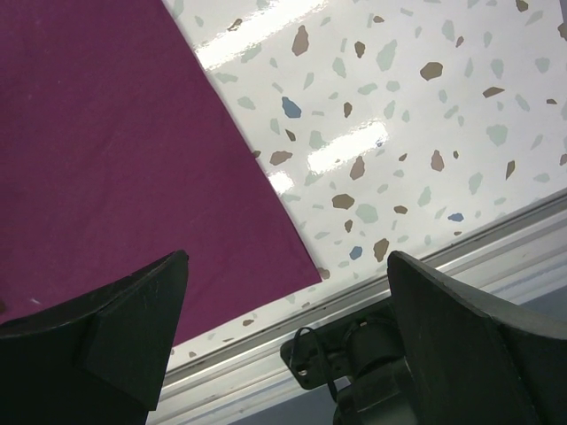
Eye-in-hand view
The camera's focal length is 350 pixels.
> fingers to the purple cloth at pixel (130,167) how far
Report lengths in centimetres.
22.6 cm
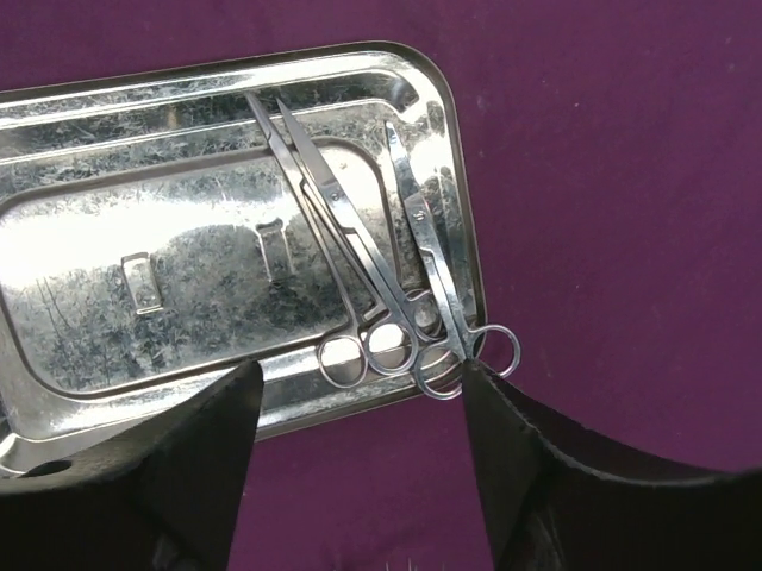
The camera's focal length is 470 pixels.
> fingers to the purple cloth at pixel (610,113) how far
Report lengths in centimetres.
19.1 cm
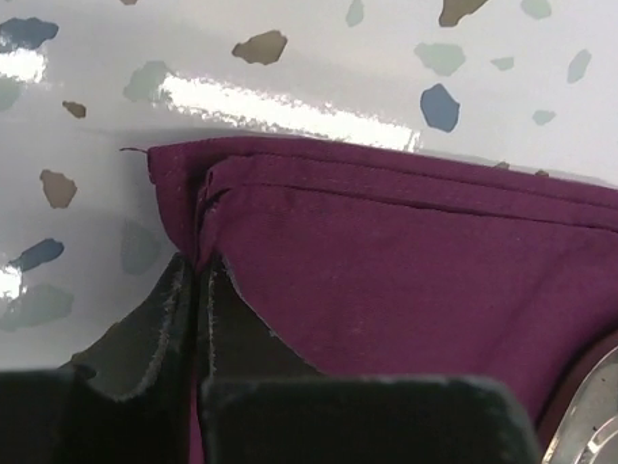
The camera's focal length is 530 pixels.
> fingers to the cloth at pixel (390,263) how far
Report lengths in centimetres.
5.9 cm
